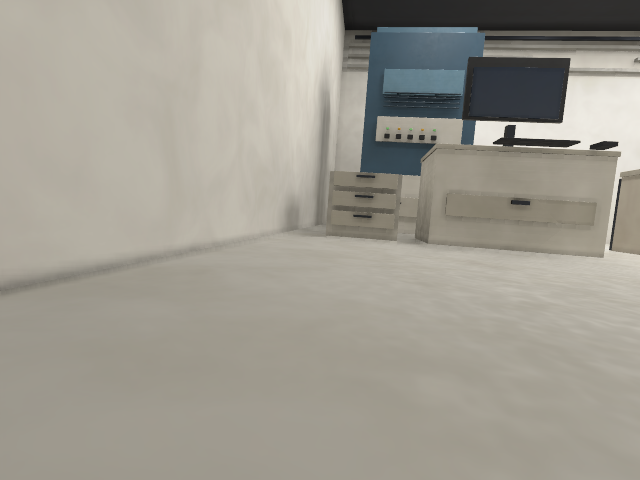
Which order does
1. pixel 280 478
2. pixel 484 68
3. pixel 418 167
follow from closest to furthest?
pixel 280 478
pixel 484 68
pixel 418 167

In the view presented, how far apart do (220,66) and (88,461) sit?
4.571 ft

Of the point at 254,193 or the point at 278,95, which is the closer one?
the point at 254,193

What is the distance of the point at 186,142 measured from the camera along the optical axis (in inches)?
43.70

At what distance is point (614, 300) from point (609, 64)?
687.9cm

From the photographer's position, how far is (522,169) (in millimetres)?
2353

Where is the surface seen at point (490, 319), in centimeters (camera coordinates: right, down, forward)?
(31.3, 14.6, 60.8)

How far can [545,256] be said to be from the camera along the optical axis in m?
2.09

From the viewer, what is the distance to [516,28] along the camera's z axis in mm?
5584

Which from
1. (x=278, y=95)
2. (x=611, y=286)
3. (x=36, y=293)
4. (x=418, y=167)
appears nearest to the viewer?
(x=36, y=293)

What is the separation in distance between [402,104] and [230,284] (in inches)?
145.26

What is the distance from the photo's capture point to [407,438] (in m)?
0.26

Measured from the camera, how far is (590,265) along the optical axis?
173.0 cm

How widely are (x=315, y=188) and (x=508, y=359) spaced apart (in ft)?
12.19

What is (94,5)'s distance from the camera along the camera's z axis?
70.9cm

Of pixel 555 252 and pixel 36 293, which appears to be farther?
pixel 555 252

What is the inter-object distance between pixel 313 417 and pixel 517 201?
2526 millimetres

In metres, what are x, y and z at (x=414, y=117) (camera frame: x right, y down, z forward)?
(1.076, -1.395, 3.772)

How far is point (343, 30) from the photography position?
5782 millimetres

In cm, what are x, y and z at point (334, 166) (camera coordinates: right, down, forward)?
(27.0, -136.9, 616.6)

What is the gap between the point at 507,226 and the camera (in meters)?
2.39

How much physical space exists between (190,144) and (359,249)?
3.068ft

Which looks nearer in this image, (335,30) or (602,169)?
(602,169)
